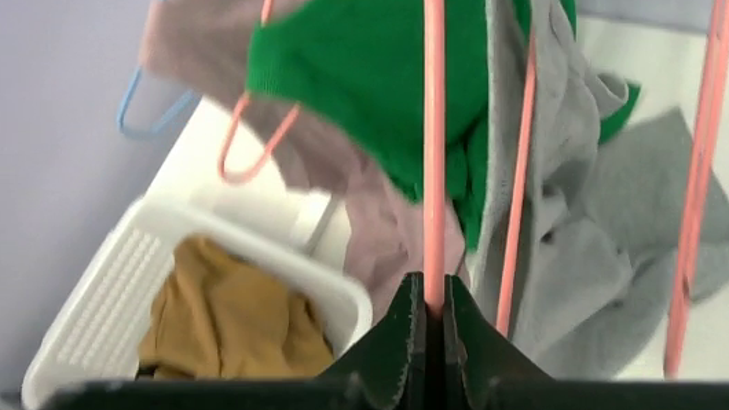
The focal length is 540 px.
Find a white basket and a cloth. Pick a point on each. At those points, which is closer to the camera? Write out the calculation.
White basket: at (95, 335), depth ≈ 61.9 cm
Cloth: at (230, 321), depth ≈ 50.7 cm
Depths: 50.7 < 61.9
Answer: cloth
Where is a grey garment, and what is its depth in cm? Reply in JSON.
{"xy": [593, 275], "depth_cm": 49.1}
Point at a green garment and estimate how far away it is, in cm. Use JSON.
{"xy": [345, 55], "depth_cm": 35.9}
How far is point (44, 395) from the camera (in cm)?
57.0
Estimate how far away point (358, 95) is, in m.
0.390
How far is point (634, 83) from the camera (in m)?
0.620
